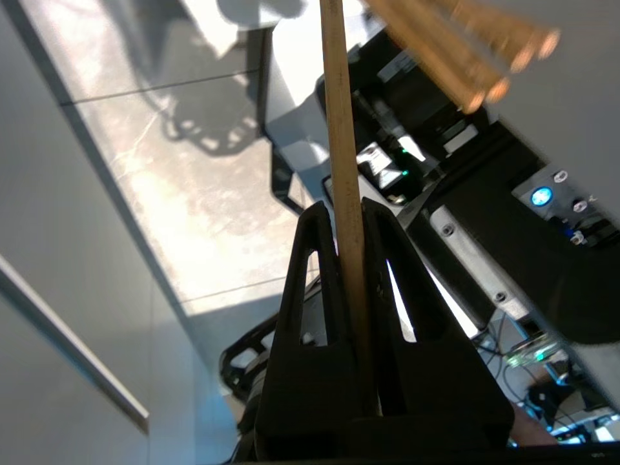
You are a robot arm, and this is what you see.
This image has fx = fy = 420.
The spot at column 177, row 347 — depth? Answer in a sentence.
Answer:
The spot at column 177, row 347 is at a depth of 99.6 centimeters.
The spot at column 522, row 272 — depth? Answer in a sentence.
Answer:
The spot at column 522, row 272 is at a depth of 24.3 centimeters.
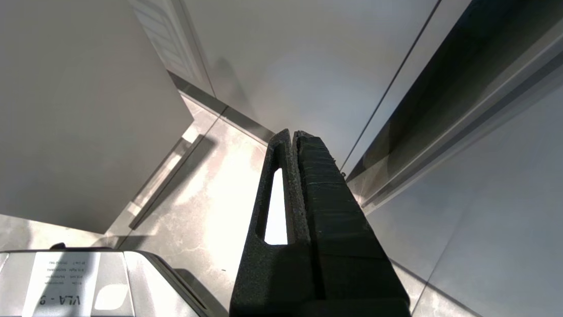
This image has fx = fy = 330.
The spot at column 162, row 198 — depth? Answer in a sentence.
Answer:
The spot at column 162, row 198 is at a depth of 79.2 centimeters.
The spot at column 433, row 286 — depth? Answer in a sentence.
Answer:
The spot at column 433, row 286 is at a depth of 69.8 centimeters.
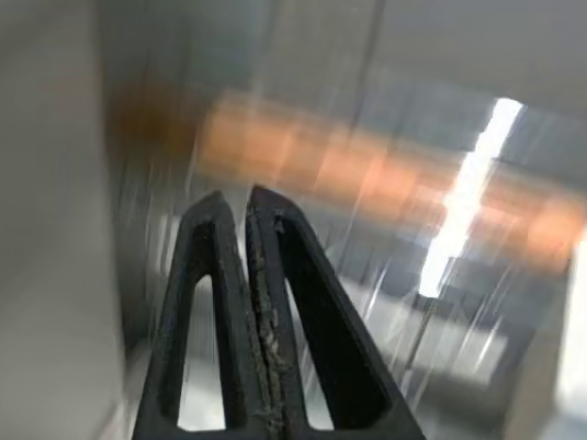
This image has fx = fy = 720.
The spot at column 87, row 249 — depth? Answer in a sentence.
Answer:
The spot at column 87, row 249 is at a depth of 38.5 centimeters.
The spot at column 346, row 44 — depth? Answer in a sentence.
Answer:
The spot at column 346, row 44 is at a depth of 66.3 centimeters.
